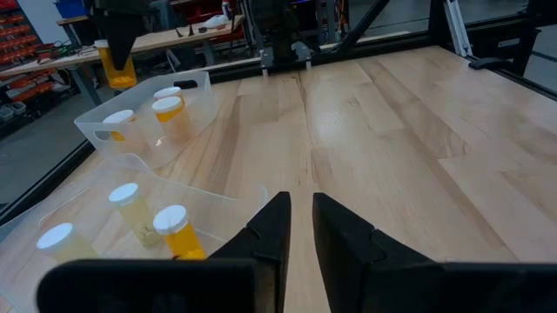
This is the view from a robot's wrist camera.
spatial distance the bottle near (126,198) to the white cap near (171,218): 6.7 cm
